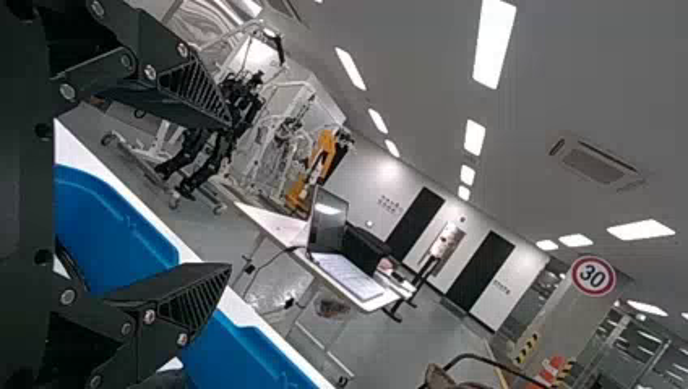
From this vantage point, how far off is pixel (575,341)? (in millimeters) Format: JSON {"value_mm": 6523}
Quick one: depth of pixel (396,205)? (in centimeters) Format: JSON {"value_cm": 776.8}
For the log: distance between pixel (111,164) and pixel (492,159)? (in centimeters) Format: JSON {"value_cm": 497.8}
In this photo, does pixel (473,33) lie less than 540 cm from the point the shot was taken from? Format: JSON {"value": true}
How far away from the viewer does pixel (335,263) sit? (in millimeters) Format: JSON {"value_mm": 1265}
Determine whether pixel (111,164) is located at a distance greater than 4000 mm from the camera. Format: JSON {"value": false}
